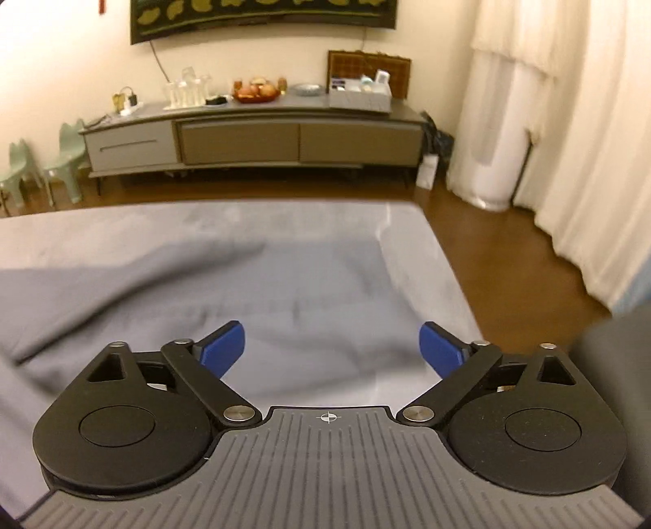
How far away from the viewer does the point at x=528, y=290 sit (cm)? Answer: Roughly 104.4 cm from the viewpoint.
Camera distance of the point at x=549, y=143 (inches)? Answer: The depth is 46.6 in.
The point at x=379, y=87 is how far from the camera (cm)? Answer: Depth: 119.0 cm.
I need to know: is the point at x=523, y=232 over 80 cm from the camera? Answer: Yep.
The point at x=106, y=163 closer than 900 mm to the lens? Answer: Nope.
